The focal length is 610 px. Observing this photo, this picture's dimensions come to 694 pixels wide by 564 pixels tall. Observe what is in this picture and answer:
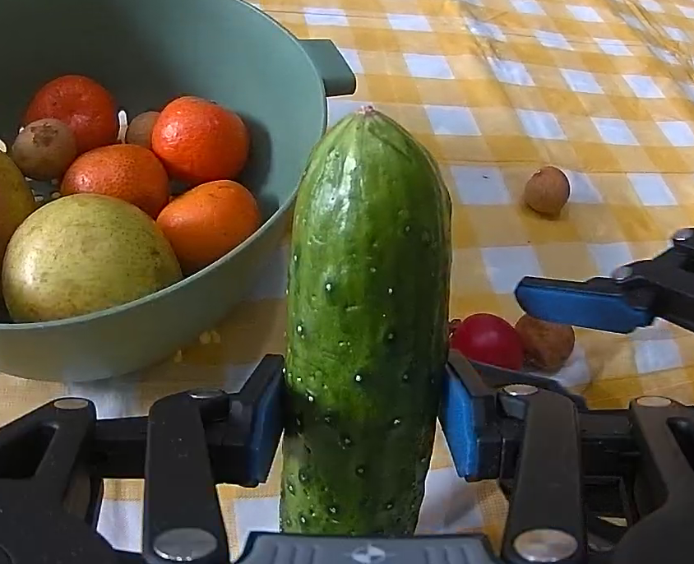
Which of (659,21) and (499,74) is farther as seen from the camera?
(659,21)

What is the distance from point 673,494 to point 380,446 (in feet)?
0.222

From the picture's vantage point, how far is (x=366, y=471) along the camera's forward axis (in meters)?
0.128

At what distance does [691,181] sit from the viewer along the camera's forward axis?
367mm

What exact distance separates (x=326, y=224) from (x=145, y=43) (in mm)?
221

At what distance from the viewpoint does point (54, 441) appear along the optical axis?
0.273 ft

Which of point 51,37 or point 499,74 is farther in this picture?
point 499,74

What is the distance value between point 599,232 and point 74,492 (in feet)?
1.010

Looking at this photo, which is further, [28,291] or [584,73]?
[584,73]

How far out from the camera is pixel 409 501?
0.137 meters

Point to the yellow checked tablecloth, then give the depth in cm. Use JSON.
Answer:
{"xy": [612, 58], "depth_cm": 45.2}

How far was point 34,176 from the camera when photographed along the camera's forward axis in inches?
9.22

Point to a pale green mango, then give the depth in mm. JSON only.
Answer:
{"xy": [90, 260], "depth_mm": 185}

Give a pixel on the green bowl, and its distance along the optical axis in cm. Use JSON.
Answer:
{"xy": [77, 330], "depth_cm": 15.0}

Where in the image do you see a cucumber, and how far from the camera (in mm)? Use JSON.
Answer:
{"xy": [369, 297], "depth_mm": 109}

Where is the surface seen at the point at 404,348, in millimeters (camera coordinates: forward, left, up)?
(115, -11, -12)

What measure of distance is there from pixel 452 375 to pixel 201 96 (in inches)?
8.48

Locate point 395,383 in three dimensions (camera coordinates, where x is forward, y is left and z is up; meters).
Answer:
(0.118, -0.009, -0.020)

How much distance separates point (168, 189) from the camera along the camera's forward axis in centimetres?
25.2

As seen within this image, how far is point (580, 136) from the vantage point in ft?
1.228

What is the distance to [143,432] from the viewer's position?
96mm
